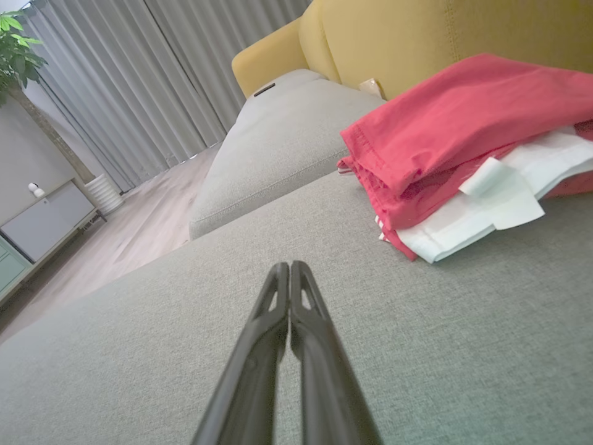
From the point at (80, 429), how far is the garment near (496, 135)?
Answer: Approx. 1.2 ft
how far behind the garment near (496, 135), depth-wise, is the point at (158, 31)?
Answer: Approx. 9.8 ft
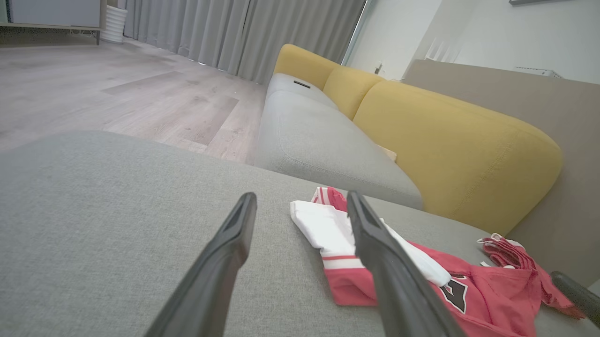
From the point at (347, 102), how far is the garment near (492, 286)?
Answer: Approx. 5.7 ft
how far behind the garment near (492, 286), depth-wise, is the point at (347, 102)?
Answer: Approx. 5.0 ft
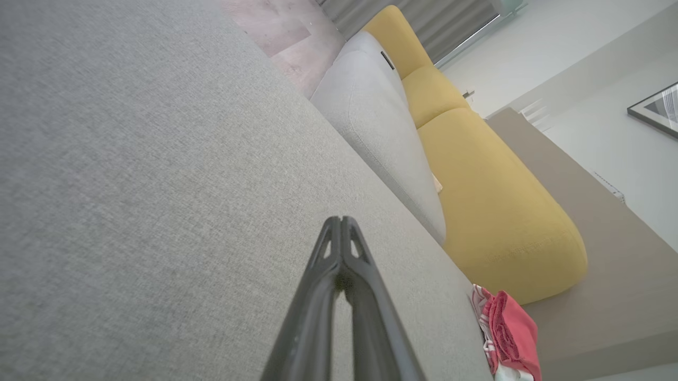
From the garment near (511, 333), how far is the point at (446, 202)?
Answer: Approx. 2.2 ft
how far behind the point at (219, 335), depth-wise, is the garment near (511, 333)?
Answer: Approx. 1.0 ft
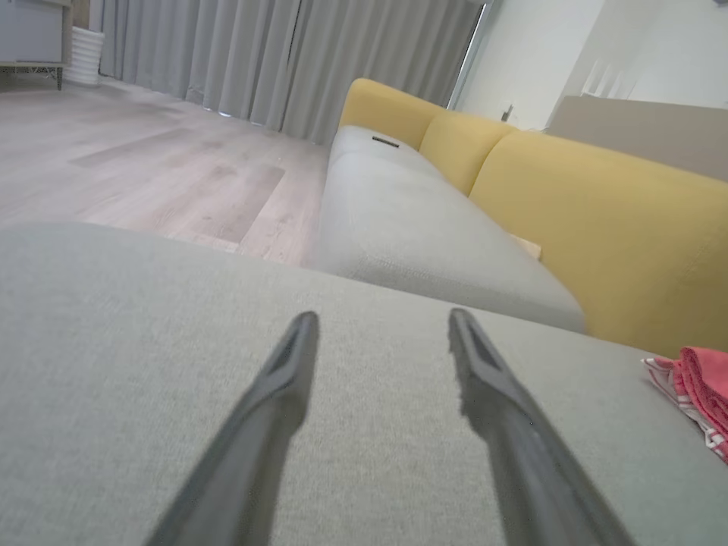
From the point at (590, 457), how far is the point at (192, 152)?
Answer: Approx. 7.4 ft
how far behind the point at (590, 457), depth-wise, is the point at (214, 289)?
Answer: Approx. 0.2 ft
